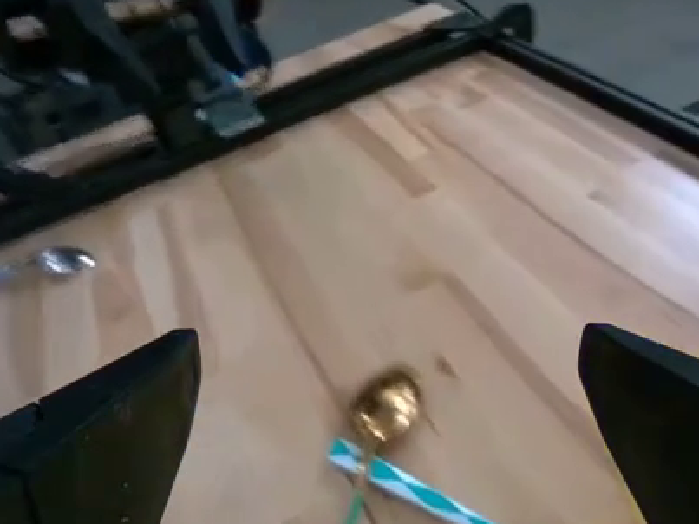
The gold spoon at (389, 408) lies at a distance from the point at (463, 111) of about 35cm.
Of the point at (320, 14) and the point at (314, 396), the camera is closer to the point at (314, 396).
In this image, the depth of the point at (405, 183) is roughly 51cm.
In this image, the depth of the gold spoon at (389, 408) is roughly 34cm.
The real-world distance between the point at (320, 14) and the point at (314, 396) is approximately 335cm.
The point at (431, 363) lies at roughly 36cm from the camera.
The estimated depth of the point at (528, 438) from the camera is 31cm.
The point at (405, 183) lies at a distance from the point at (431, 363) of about 20cm.
